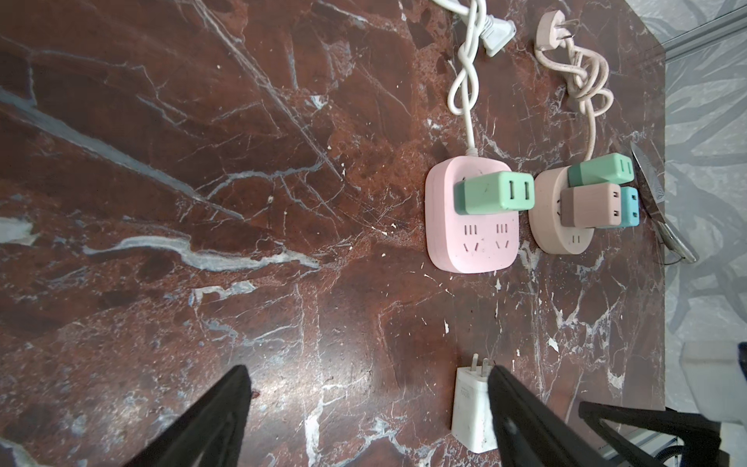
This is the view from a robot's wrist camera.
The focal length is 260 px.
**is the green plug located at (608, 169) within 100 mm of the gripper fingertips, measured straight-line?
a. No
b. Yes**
a

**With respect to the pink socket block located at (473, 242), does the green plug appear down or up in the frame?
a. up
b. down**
a

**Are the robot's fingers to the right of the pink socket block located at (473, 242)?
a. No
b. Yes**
a

